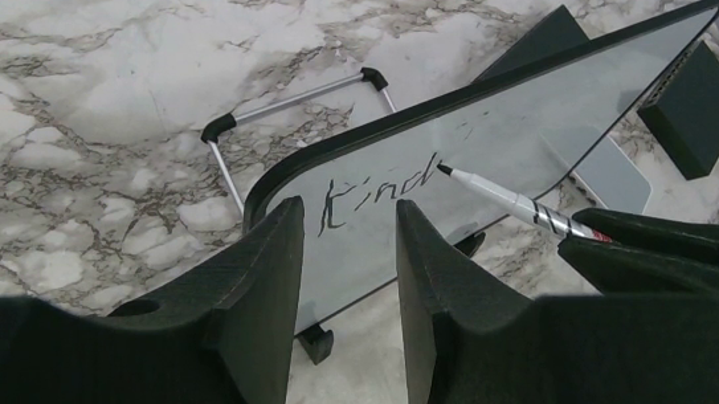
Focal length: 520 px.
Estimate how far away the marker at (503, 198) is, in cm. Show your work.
Real size ≈ 6.7 cm
Opposite edges: (437, 166), (583, 238)
Size in pixels = √((583 − 437)² + (238 − 166)²) = 163 px
Distance = focal length × real size ÷ size in pixels = 520 × 6.7 ÷ 163 = 21.4 cm
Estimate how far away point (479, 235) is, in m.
0.414
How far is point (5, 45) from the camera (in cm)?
31.6
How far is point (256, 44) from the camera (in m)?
0.391
